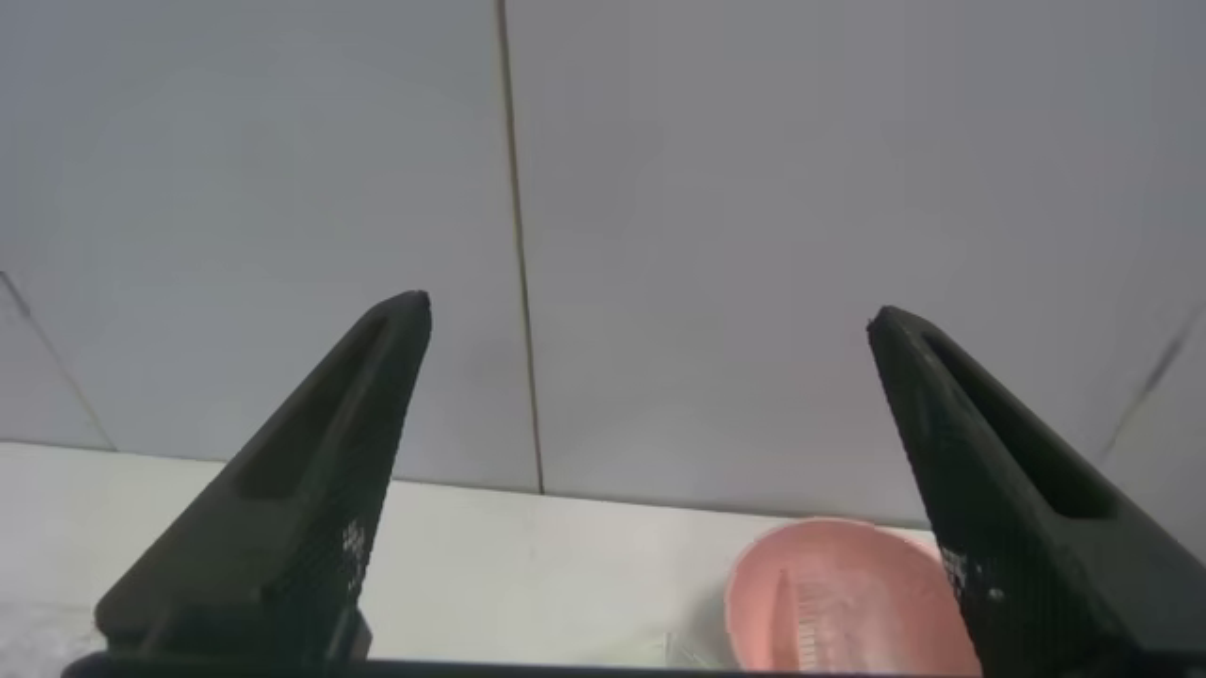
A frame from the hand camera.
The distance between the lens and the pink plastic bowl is 40.6 cm.
